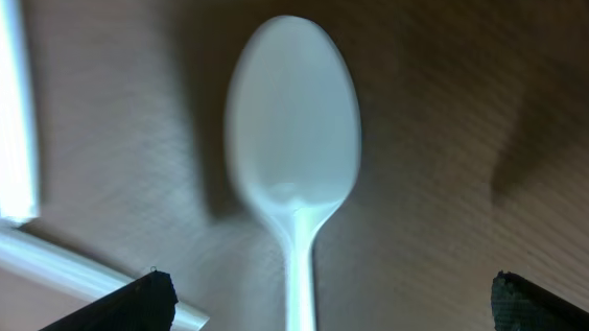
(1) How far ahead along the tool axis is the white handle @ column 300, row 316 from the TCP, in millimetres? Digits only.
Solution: 23
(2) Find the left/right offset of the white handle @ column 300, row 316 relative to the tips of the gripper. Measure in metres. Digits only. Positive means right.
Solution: -0.011
